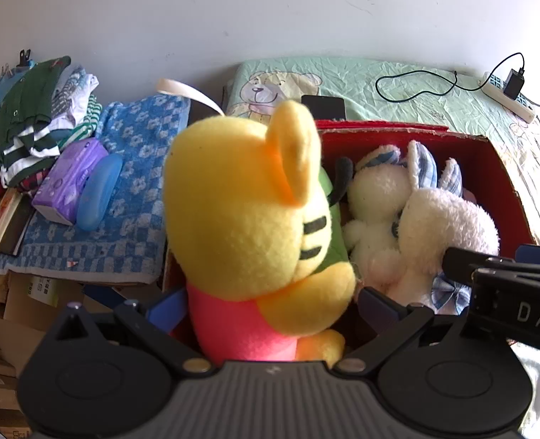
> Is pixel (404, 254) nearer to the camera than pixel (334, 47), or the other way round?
Pixel (404, 254).
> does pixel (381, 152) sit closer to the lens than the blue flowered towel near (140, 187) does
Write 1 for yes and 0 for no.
1
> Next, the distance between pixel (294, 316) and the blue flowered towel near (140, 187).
0.35 metres.
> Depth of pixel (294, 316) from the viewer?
0.12 metres.
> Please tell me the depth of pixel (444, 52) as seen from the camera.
0.43 metres.
